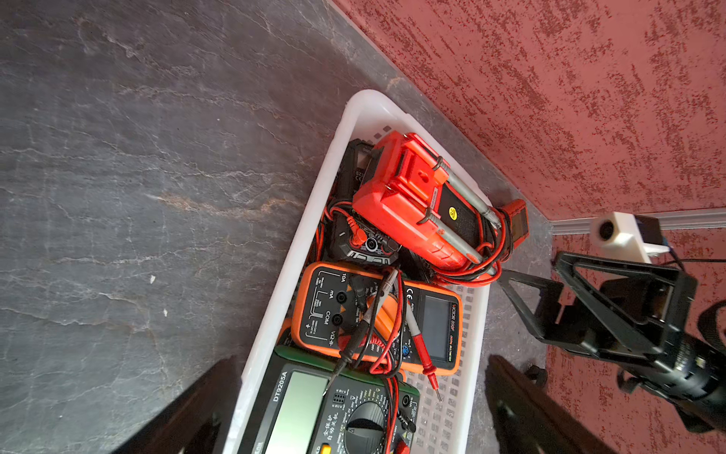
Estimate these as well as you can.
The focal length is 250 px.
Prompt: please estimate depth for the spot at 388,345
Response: ~22.0 cm

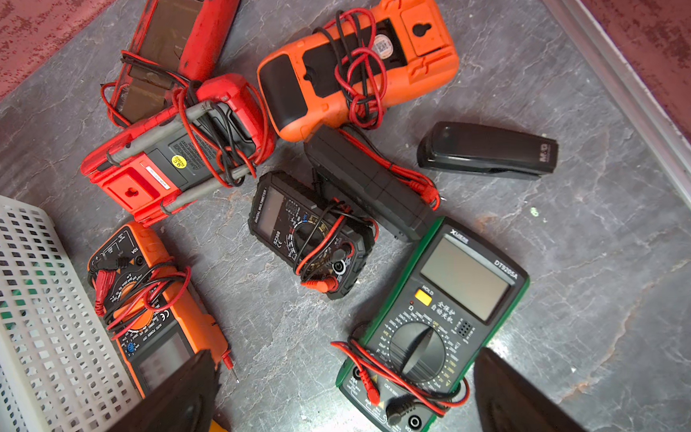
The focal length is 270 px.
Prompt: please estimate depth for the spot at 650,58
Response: ~25.7 cm

